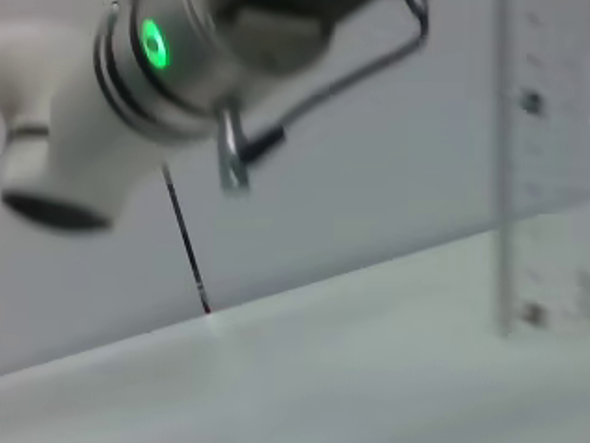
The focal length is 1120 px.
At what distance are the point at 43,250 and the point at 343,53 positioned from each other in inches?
10.20

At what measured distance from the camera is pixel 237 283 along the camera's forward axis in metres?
0.87

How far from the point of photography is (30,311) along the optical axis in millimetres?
835

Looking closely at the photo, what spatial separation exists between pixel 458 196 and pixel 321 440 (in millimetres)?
329

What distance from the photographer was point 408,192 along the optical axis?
88.0 centimetres

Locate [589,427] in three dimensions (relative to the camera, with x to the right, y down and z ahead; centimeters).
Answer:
(14.8, 10.4, 55.5)

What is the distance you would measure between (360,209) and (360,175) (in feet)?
0.09

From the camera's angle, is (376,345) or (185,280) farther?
(185,280)

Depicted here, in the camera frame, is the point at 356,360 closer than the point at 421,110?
Yes

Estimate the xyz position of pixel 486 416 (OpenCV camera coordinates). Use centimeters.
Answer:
(10.2, 10.4, 59.3)

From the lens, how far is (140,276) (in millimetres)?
849

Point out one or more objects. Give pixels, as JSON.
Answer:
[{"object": "clear ruler", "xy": [548, 136]}]

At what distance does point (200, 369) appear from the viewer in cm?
75.8

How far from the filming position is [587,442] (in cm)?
54.1

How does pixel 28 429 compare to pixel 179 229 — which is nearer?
pixel 28 429

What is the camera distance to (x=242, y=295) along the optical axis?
2.866ft

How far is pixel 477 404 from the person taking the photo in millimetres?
608

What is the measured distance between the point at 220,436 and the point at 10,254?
254 millimetres
